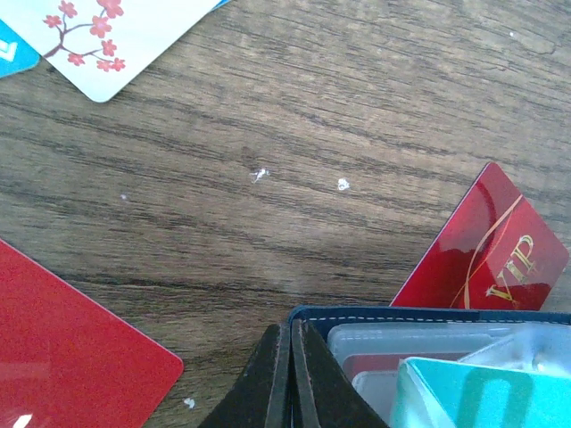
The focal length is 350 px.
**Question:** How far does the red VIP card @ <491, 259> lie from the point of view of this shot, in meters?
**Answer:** about 0.123 meters

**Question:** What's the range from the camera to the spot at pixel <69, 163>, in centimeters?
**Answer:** about 8.2 centimeters

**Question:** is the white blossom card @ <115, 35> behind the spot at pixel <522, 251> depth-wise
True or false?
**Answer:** false

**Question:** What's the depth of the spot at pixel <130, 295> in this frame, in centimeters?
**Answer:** about 8.6 centimeters

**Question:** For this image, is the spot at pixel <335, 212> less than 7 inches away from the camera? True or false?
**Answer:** true

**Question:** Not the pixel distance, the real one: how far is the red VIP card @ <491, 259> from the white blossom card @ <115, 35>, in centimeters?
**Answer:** about 13.5 centimeters

